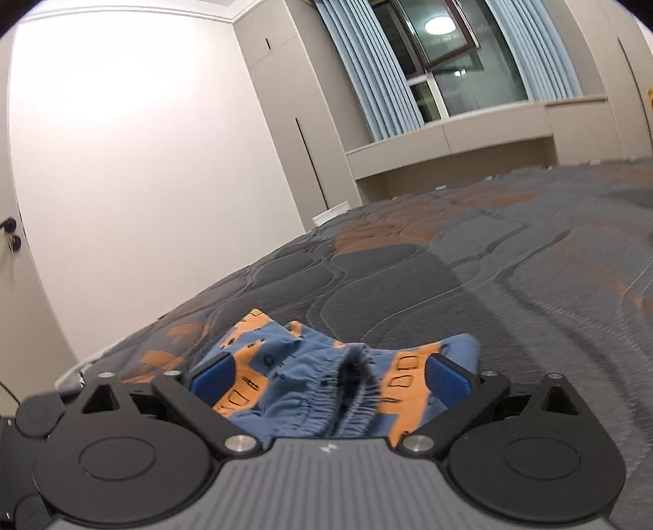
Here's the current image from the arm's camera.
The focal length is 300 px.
Where in the image can you see a bed?
x=469, y=265

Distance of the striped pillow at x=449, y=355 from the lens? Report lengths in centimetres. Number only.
no striped pillow visible

